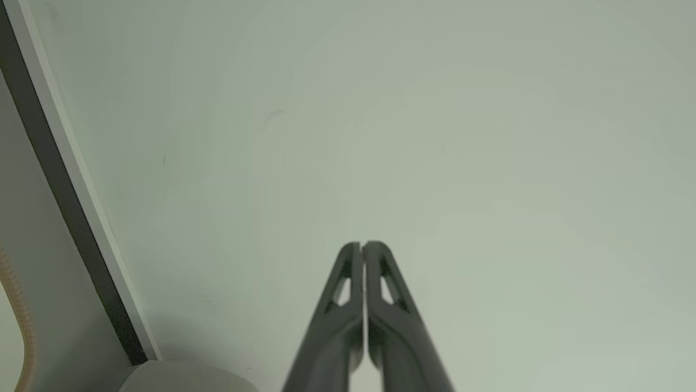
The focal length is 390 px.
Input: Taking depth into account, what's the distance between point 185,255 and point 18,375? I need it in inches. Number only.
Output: 12.2
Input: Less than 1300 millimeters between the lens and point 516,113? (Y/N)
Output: Y
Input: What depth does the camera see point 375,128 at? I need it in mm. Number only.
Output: 566
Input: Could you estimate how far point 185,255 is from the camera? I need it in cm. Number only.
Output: 68.8
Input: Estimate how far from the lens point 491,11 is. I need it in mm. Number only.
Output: 489
